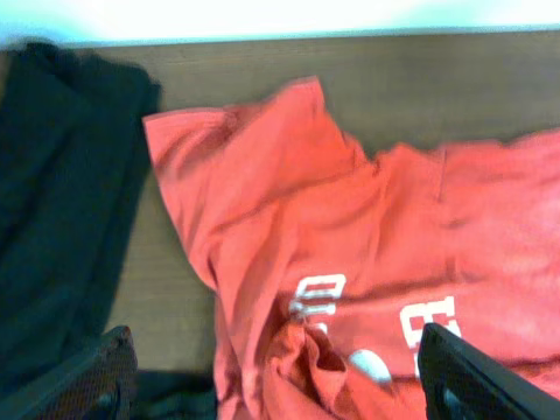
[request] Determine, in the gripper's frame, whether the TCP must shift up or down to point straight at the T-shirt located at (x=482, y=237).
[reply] down
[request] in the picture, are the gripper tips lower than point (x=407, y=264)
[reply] yes
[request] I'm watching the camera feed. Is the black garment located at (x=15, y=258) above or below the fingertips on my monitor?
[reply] above
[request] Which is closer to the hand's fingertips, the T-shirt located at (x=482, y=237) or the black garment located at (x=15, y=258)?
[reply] black garment
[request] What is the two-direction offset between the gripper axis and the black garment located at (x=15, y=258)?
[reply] left 20.6 cm, down 9.0 cm
